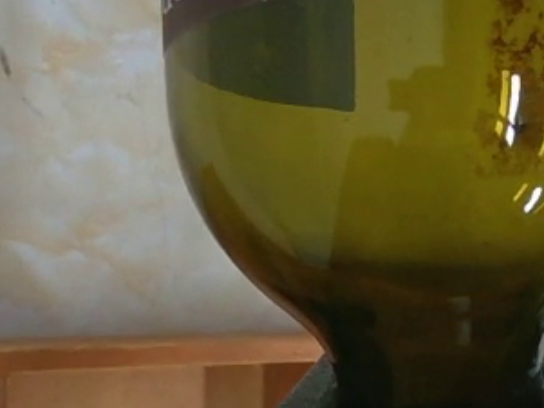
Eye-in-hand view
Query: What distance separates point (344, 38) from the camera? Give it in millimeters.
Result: ~84 millimeters
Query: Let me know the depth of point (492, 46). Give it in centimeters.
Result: ~8 centimeters
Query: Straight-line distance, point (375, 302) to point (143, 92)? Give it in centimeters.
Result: ~20 centimeters
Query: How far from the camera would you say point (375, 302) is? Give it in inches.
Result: ~4 inches
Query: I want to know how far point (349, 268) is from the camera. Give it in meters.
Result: ~0.09 meters
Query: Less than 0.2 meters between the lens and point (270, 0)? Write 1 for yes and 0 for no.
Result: 1
